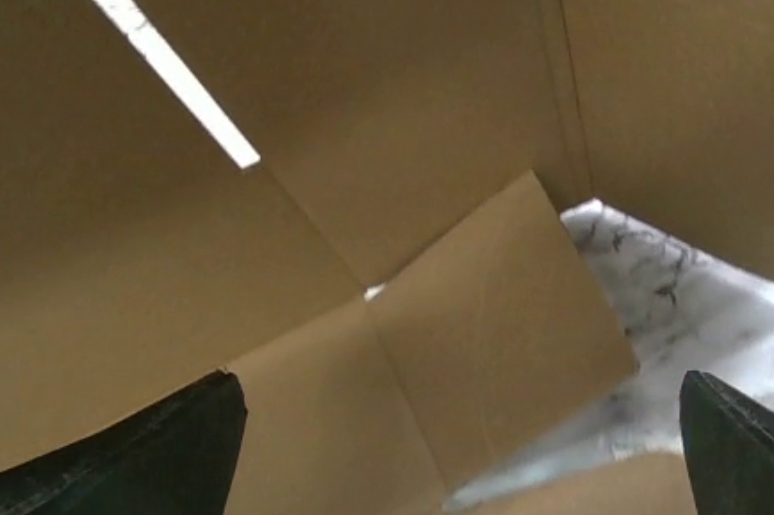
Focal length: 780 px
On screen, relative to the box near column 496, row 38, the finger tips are lower.
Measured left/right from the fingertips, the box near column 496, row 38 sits 8 mm to the right.
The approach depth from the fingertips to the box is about 49 mm.
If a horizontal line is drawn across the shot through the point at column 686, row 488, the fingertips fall above it.
